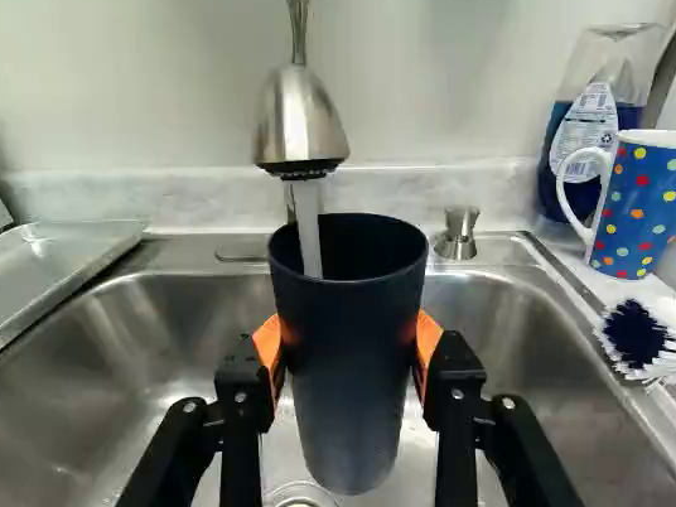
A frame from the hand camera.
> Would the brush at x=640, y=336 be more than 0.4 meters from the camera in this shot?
No
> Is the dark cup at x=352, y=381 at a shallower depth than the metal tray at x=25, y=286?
Yes
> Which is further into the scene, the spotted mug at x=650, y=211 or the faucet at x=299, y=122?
The spotted mug
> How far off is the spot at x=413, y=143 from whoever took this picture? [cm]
Around 44.6 centimeters
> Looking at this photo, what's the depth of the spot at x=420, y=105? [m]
Around 0.421 meters
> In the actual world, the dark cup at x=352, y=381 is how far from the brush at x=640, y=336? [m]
Around 0.230 meters
